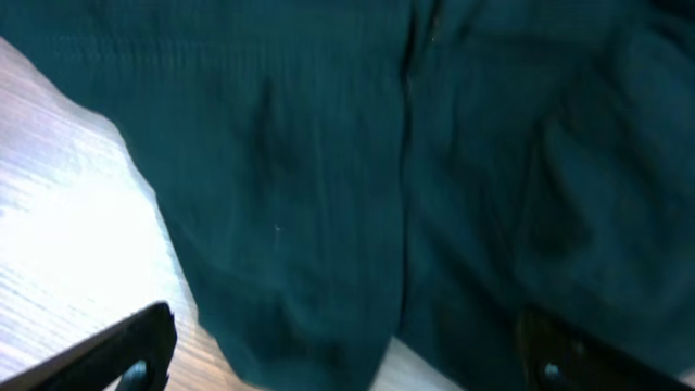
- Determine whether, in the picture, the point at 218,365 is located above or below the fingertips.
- below
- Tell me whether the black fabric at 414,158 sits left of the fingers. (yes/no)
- no
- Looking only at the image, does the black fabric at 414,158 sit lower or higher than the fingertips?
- higher
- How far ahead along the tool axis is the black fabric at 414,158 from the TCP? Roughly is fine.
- 14 centimeters
